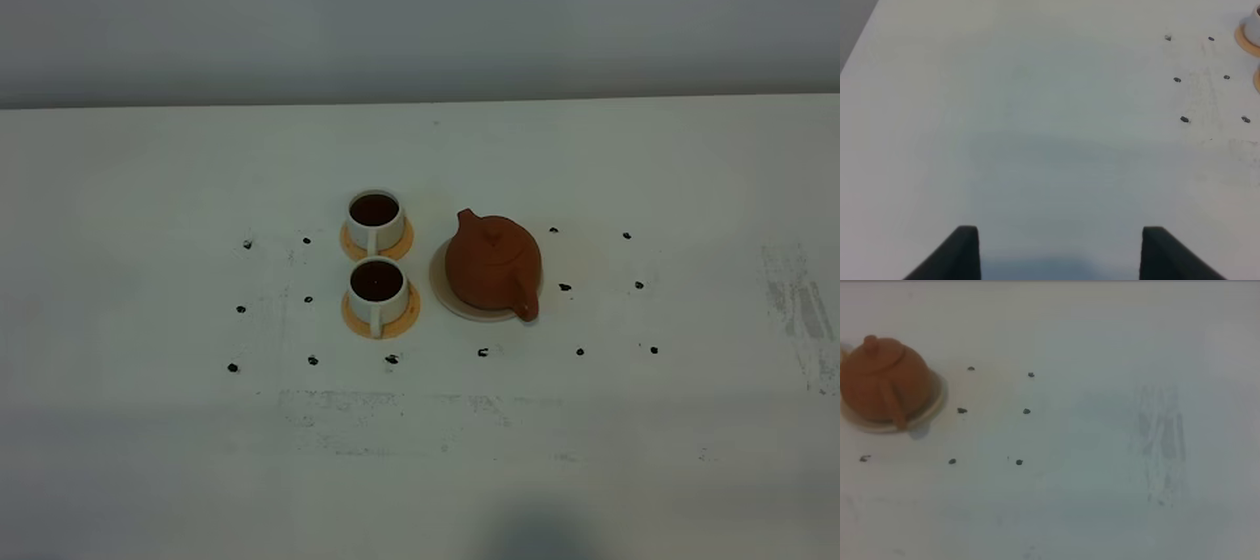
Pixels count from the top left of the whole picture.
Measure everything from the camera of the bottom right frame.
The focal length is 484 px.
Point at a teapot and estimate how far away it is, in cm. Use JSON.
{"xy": [884, 379], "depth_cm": 46.5}
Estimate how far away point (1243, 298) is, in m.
0.633
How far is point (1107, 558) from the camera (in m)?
0.407
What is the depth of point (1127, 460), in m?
0.471
